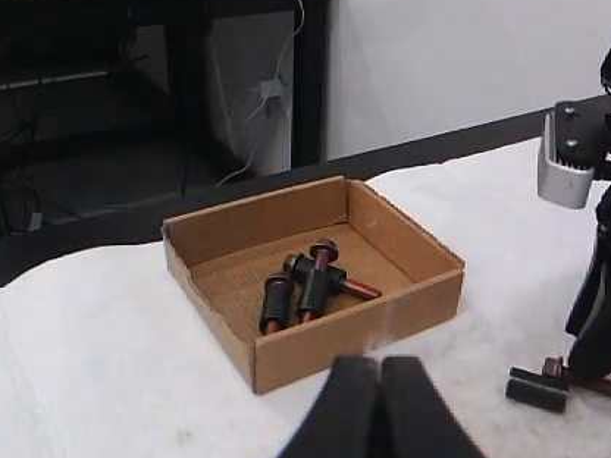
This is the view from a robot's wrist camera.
> Depth estimate for the surface at 310,8, please. Use feet. Leave out the unit.
4.9
> Depth estimate for the surface at 577,240, please. Use feet. Leave out the unit.
1.9
> Depth estimate for the surface at 294,104, please. Use feet. Leave out the unit.
5.4
> Depth estimate for the surface at 379,112, please. Use feet. Leave out the unit.
4.8
> Depth estimate for the surface at 514,16, please. Use feet. Leave out the unit.
3.4
